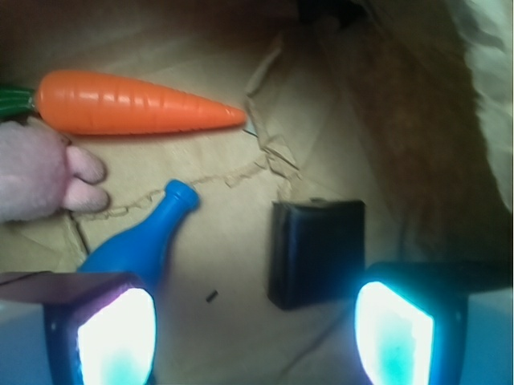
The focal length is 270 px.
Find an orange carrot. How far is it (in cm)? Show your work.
Location: (132, 103)
Edge pixels: (123, 77), (123, 135)
Span in the image = 135 - 77 = 58 px
Physical span ~ 2.6 cm
Depth = focal length * physical span / span in the image = 270 * 2.6 / 58 = 12.1 cm
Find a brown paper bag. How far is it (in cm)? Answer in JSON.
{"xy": [240, 48], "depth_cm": 13.8}
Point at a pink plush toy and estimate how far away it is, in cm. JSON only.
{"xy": [35, 172], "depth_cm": 10.2}
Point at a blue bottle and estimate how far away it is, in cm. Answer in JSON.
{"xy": [132, 244], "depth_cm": 11.0}
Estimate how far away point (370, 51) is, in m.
0.126
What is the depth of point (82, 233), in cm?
12.9
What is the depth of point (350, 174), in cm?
14.4
